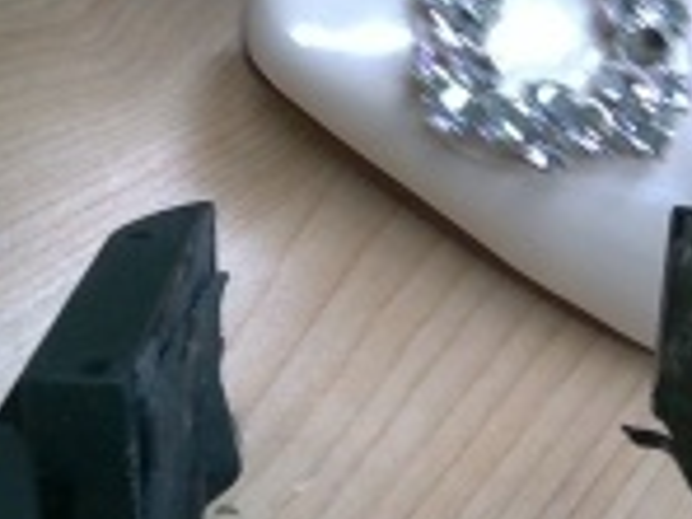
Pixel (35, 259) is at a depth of 15.5 centimetres.
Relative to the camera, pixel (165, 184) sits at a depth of 16.8 centimetres.
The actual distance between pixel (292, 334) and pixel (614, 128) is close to 6.0 centimetres.
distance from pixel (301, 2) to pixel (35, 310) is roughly 6.2 centimetres
